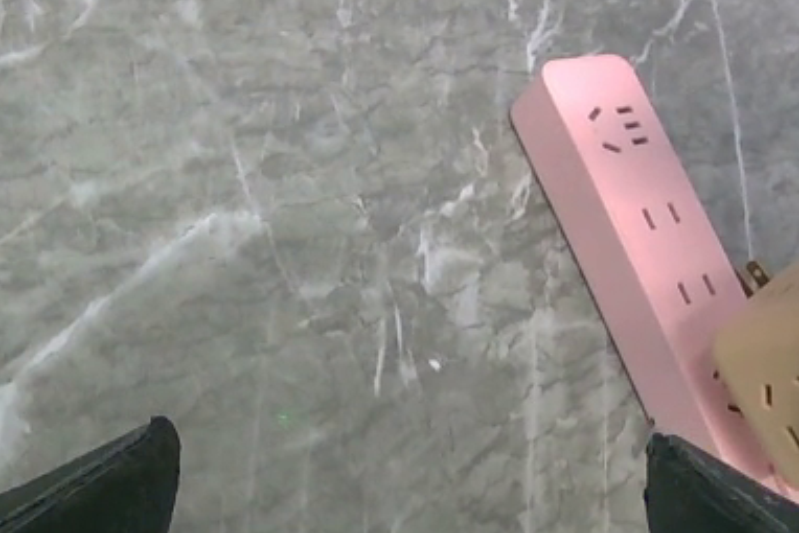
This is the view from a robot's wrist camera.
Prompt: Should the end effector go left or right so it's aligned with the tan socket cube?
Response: right

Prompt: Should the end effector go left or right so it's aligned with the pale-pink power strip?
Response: right

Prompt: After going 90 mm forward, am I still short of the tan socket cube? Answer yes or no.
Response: No.

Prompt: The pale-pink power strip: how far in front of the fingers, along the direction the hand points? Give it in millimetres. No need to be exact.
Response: 112

